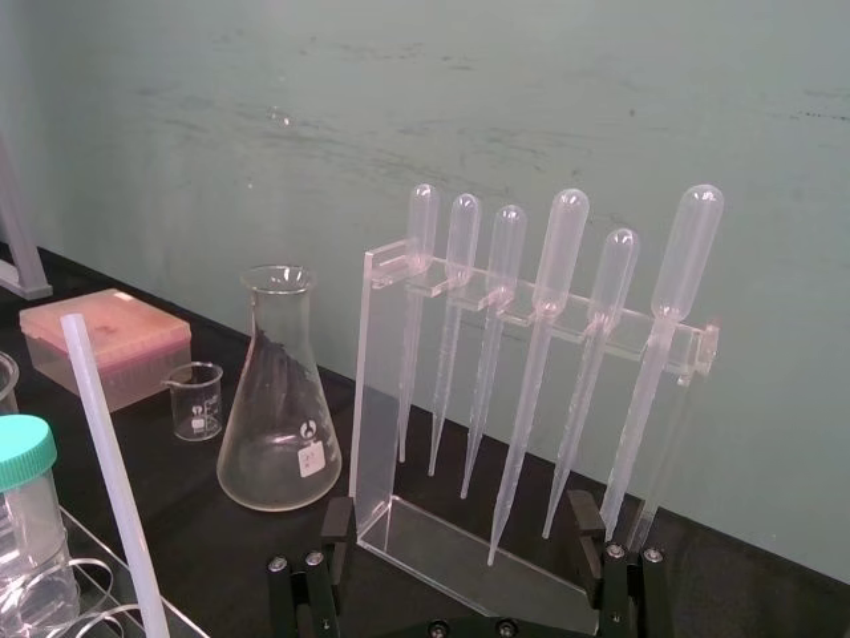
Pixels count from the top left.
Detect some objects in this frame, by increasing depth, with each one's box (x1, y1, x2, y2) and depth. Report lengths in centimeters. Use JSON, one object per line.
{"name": "white plastic rod", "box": [61, 314, 169, 638], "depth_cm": 14.6}
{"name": "clear plastic pipette", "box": [600, 185, 724, 540], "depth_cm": 19.3}
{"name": "clear plastic pipette", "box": [543, 229, 639, 538], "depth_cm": 20.1}
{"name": "clear plastic pipette", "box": [487, 189, 590, 565], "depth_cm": 20.2}
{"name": "clear plastic pipette", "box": [461, 205, 526, 498], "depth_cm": 22.1}
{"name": "clear plastic pipette", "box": [428, 194, 481, 476], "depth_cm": 23.1}
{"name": "clear plastic pipette", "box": [397, 183, 440, 463], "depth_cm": 24.4}
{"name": "small glass beaker", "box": [0, 352, 19, 416], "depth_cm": 25.5}
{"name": "clear acrylic rack", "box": [349, 241, 719, 631], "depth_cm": 33.3}
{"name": "glass conical flask", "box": [216, 266, 341, 512], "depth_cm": 33.3}
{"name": "small glass beaker", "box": [163, 362, 223, 441], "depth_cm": 38.6}
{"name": "pink plastic box", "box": [20, 288, 191, 411], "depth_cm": 42.4}

